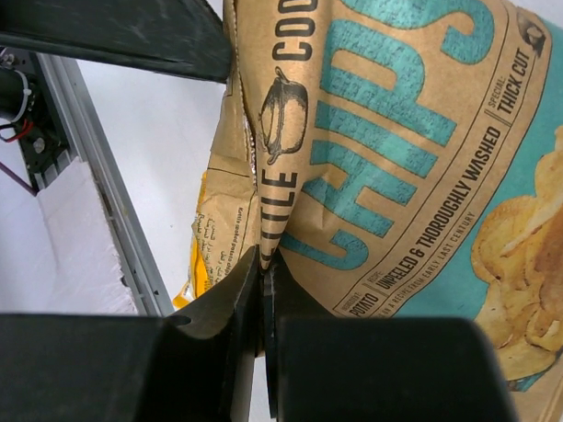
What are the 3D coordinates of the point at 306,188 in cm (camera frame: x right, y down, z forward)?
(0.8, -0.7, 11.5)

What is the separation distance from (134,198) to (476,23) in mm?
348

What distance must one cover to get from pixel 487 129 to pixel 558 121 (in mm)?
29

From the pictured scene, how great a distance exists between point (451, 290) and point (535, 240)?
3.8 centimetres

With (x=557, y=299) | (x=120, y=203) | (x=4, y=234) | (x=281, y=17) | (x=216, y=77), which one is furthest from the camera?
(x=4, y=234)

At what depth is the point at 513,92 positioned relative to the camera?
113mm

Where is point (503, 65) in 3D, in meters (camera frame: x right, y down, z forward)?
(0.068, -0.045, 0.111)

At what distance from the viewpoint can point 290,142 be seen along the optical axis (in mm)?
102

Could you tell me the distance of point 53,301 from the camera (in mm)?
435

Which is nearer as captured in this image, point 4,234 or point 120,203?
point 120,203

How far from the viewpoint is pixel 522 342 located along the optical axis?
0.505ft

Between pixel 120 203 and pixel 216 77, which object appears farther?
pixel 120 203

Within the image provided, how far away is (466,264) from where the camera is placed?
0.136 metres

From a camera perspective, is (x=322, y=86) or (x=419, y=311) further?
(x=419, y=311)

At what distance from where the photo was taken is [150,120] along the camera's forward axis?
1.228 ft

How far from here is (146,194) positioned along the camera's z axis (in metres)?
0.370

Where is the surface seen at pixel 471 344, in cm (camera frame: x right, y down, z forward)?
(1.8, 1.2, 3.3)

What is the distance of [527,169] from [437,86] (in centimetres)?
4.7

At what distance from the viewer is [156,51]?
11.6 centimetres

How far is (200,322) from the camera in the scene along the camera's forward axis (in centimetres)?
7.3

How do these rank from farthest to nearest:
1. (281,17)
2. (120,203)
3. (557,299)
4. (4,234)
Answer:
1. (4,234)
2. (120,203)
3. (557,299)
4. (281,17)

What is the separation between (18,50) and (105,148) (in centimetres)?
23.1

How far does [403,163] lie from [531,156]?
4.7cm
